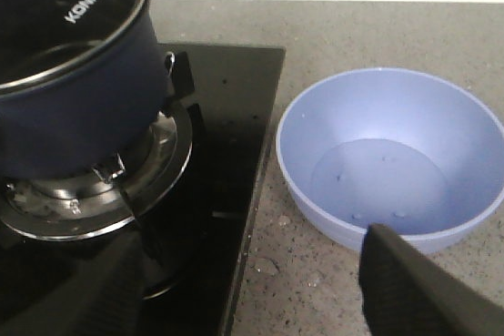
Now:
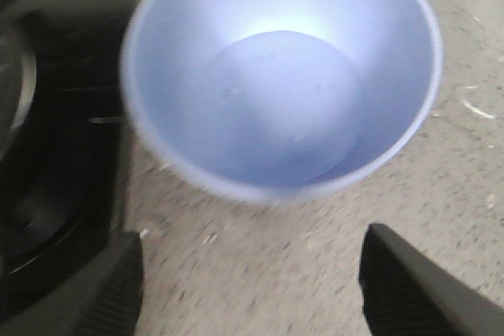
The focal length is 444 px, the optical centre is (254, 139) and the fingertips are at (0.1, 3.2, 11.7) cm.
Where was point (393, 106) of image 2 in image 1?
[474, 202]
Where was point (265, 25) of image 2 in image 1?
[370, 133]
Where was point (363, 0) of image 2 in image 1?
[452, 123]
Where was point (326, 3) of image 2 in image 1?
[421, 122]
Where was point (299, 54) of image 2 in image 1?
[396, 157]
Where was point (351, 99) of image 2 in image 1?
[438, 196]
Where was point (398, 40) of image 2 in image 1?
[480, 153]
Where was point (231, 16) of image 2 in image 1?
[346, 123]
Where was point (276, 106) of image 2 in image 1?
[375, 193]
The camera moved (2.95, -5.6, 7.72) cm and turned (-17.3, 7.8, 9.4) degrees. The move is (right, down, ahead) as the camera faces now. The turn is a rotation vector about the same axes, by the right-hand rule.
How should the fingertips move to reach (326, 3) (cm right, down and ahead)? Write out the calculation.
Match in image 1: (421, 122)
Lens distortion: small
Corrected for the turn = (421, 122) rotated by (17.3, -7.8, -9.4) degrees = (347, -38)
Shift in y = -38 − 3 = -41 px
Pixels from centre = -38 − 139 = -177 px
Depth = (focal length × move down − pixels from centre × move ahead) / shift = (444 × (-5.6) − (-177) × 7.72) / (-41) = (-2486.4 − (-1366.44)) / (-41) = -1119.96 / (-41) = 27.3 cm
Right of the camera = (x − centre x) × depth / focal length = (326 − 254) × 27.3 / 444 = 4.4 cm
Down from the camera = (y − centre y) × depth / focal length = (3 − 139) × 27.3 / 444 = -8.4 cm
From the fingertips = (right, down, depth) − fingertips = (4.4, -8.4, 27.3) − (0.1, 3.2, 11.7) = (4.3, -11.6, 15.6) cm
Between the fingers? no
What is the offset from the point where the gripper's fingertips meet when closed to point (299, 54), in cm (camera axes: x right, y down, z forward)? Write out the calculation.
Match in image 1: (396, 157)
Lens distortion: small
Corrected for the turn = (396, 157) rotated by (17.3, -7.8, -9.4) degrees = (326, 3)
Shift in y = 3 − 54 = -51 px
Pixels from centre = 3 − 139 = -136 px
Depth = (focal length × move down − pixels from centre × move ahead) / shift = (444 × (-5.6) − (-136) × 7.72) / (-51) = (-2486.4 − (-1049.92)) / (-51) = -1436.48 / (-51) = 28.2 cm
Right of the camera = (x − centre x) × depth / focal length = (299 − 254) × 28.2 / 444 = 2.9 cm
Down from the camera = (y − centre y) × depth / focal length = (54 − 139) × 28.2 / 444 = -5.4 cm
From the fingertips = (right, down, depth) − fingertips = (2.9, -5.4, 28.2) − (0.1, 3.2, 11.7) = (2.8, -8.6, 16.5) cm
Between the fingers? no
